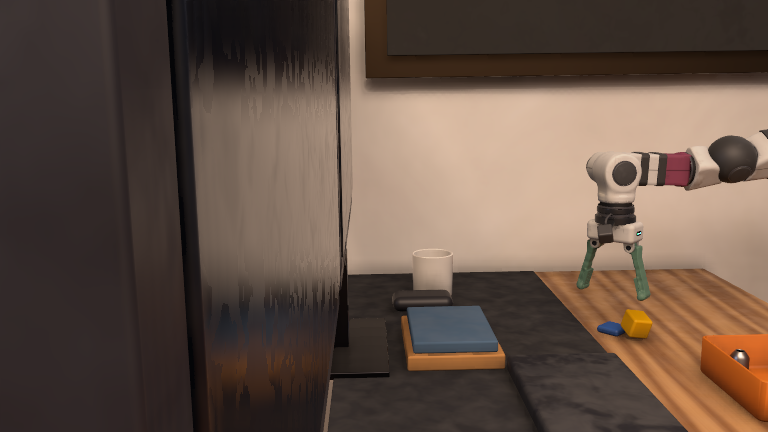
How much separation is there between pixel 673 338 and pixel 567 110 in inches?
25.36

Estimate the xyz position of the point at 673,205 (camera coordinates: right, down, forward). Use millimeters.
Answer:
(715, -26, 1809)

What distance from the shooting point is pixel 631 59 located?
1691mm

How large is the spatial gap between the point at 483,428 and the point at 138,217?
36.99 inches

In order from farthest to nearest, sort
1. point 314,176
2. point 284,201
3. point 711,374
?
point 711,374
point 314,176
point 284,201

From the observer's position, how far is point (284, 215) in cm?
28.9

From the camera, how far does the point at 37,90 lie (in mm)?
106

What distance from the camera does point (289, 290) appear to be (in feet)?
0.990

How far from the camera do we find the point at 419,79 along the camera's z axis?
1.742 metres

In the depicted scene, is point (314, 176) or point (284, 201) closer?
point (284, 201)

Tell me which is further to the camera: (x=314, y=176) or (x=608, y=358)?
(x=608, y=358)

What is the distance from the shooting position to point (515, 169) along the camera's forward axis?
1.785 metres

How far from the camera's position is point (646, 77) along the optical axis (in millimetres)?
1754

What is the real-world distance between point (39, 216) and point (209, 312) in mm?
49

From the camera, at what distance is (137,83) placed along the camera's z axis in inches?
4.56

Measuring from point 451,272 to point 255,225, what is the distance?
1402 millimetres

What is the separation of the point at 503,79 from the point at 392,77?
0.893 ft

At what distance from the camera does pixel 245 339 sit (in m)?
0.194

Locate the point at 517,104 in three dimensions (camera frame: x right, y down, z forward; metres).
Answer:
(0.320, -0.267, 1.757)

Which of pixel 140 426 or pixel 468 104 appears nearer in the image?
pixel 140 426

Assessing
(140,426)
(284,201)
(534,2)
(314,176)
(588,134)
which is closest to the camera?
(140,426)

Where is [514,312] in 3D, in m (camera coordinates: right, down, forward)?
(0.266, 0.197, 1.496)

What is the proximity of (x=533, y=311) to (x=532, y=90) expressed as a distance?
1.830 ft
